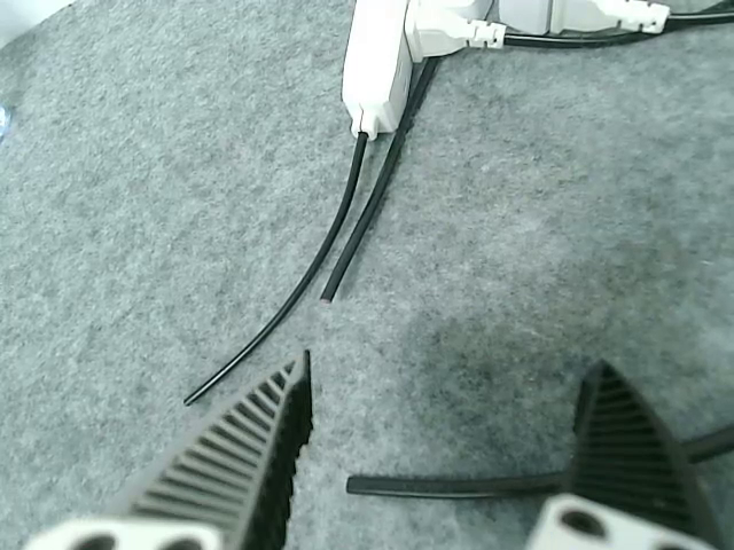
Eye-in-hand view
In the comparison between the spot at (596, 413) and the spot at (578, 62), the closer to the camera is the spot at (596, 413).
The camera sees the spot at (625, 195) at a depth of 172 mm.
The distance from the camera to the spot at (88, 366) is 233 mm.
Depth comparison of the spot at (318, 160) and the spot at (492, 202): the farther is the spot at (318, 160).
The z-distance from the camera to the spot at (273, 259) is 217 mm.
